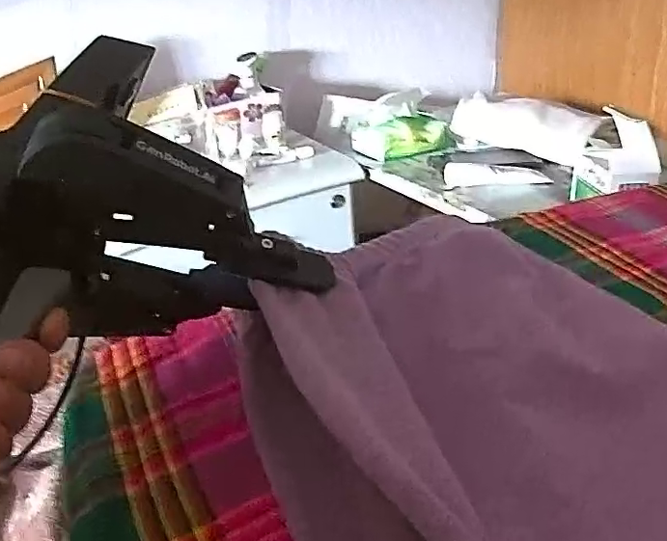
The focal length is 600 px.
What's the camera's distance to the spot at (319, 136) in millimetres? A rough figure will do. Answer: 1275 mm
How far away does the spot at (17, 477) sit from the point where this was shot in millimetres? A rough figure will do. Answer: 586 mm
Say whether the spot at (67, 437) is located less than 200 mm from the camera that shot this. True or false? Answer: false
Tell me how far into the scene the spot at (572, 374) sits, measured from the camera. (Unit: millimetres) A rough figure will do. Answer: 227 mm
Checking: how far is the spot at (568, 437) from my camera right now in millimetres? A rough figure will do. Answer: 201 mm
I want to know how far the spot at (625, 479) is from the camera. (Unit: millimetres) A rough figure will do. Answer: 179 mm
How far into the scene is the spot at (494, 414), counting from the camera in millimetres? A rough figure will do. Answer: 218 mm
